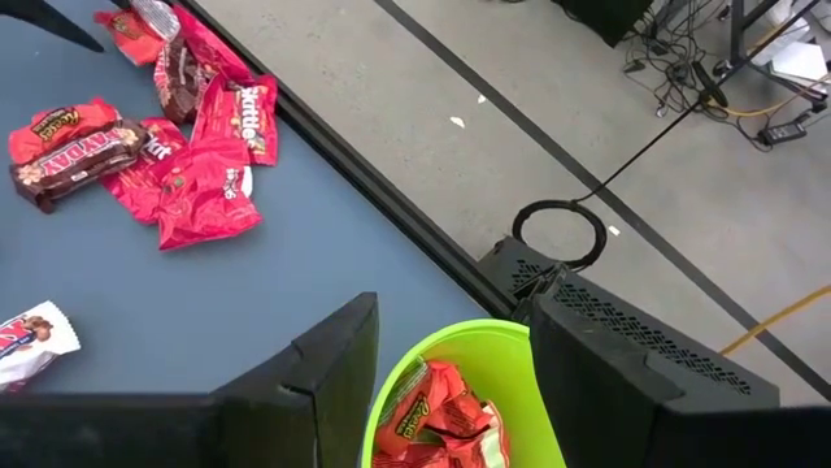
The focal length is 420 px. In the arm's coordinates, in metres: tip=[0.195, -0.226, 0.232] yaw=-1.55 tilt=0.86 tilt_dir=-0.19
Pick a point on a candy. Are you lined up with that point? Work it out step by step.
Candy: pixel (39, 338)
Spot straight below the gripper: (357, 400)
Gap right in the image: about -0.199 m
Gap up in the image: about 0.025 m
Image right, in the arm's axes = (cos(yaw), sin(yaw)) = (cos(-1.55), sin(-1.55)) = (0.021, -1.000)
Image up, in the arm's axes = (-sin(yaw), cos(yaw)) = (1.000, 0.021)
Move = gap right * image right + gap up * image up = -0.199 * (0.021, -1.000) + 0.025 * (1.000, 0.021) = (0.021, 0.200) m
New position = tip + move = (0.195, -0.226) + (0.021, 0.200) = (0.216, -0.026) m
Distance to move = sqrt(0.021^2 + 0.200^2) = 0.201 m
Lined up (within 0.02 m)? 0.201 >= 0.02, so no
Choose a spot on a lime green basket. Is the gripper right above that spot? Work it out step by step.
Lime green basket: pixel (486, 345)
Spot straight below the gripper: (357, 400)
Gap right in the image: about 0.070 m
Gap up in the image: about 0.028 m
Image right, in the arm's axes = (cos(yaw), sin(yaw)) = (cos(-1.55), sin(-1.55)) = (0.021, -1.000)
Image up, in the arm's axes = (-sin(yaw), cos(yaw)) = (1.000, 0.021)
Move = gap right * image right + gap up * image up = 0.070 * (0.021, -1.000) + 0.028 * (1.000, 0.021) = (0.029, -0.069) m
New position = tip + move = (0.195, -0.226) + (0.029, -0.069) = (0.224, -0.295) m
Distance to move = sqrt(0.029^2 + (-0.069)^2) = 0.075 m
Lined up (within 0.02 m)? 0.075 >= 0.02, so no
